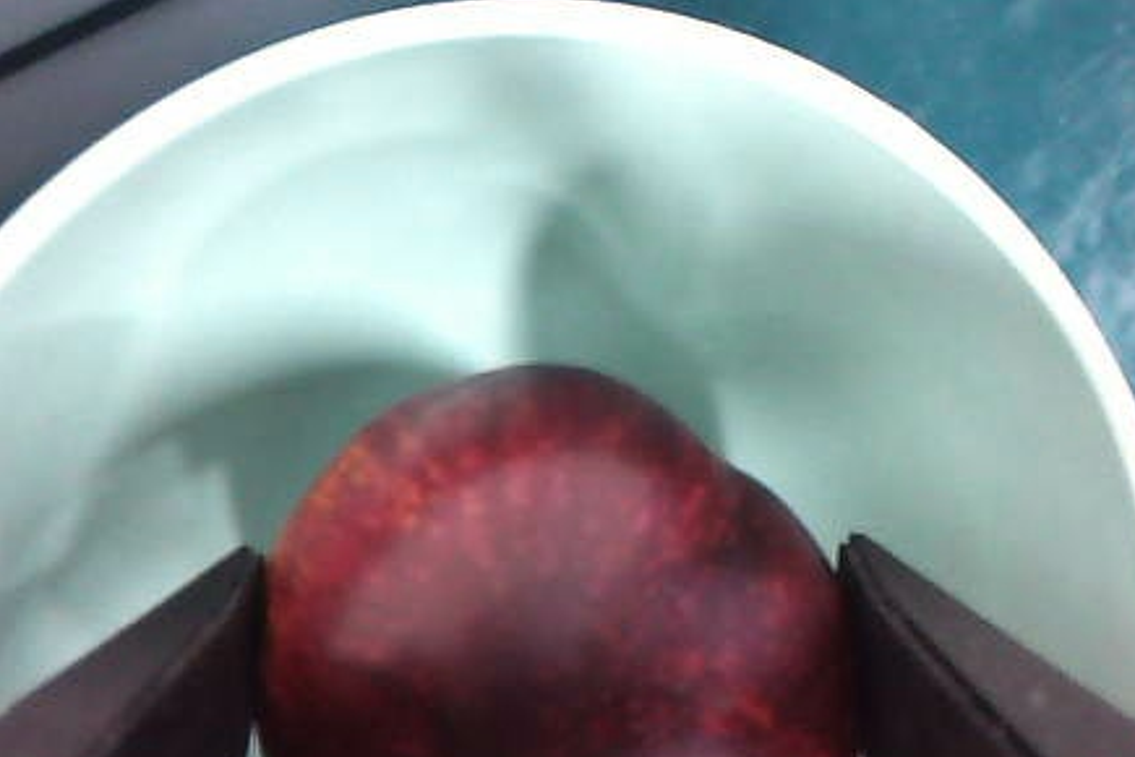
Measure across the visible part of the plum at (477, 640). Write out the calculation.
Actual size ~ 5.2 cm
Endpoints: (264, 640), (846, 640)
Size in the image = 846 - 264 = 582 px
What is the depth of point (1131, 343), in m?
0.17
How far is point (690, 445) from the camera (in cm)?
11.1
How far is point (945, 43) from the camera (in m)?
0.17
